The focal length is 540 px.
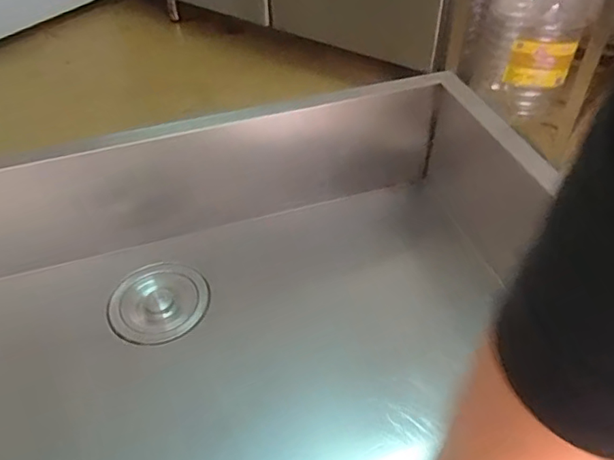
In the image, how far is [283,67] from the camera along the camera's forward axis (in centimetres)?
205.5

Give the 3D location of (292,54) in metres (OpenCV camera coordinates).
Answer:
(-0.054, -0.650, 1.990)

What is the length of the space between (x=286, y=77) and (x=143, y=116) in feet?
1.84

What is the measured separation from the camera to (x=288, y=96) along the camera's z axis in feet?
6.79

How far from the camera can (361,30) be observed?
1854 millimetres

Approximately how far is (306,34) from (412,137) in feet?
4.41

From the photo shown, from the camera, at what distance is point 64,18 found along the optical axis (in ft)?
7.86

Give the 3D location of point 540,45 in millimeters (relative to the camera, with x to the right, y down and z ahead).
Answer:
(597, -473, 1380)

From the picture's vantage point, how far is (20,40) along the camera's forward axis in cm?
224.1

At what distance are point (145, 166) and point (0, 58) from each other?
1.82 m

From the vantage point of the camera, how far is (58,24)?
7.703ft

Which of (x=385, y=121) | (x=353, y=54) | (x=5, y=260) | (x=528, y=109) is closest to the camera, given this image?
(x=5, y=260)

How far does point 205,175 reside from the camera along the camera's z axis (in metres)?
0.68

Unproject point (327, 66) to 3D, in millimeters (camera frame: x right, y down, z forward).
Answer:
(76, -596, 1963)

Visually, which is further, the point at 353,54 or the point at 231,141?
the point at 353,54

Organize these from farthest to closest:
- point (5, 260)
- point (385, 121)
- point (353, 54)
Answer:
1. point (353, 54)
2. point (385, 121)
3. point (5, 260)

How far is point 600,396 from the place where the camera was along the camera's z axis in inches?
7.97

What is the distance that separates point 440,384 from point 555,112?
82.8cm

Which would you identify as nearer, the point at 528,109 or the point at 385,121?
the point at 385,121

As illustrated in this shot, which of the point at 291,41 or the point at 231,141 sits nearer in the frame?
the point at 231,141

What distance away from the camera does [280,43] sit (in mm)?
2006

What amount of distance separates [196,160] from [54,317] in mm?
271

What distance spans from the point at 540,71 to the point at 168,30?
159.9 cm
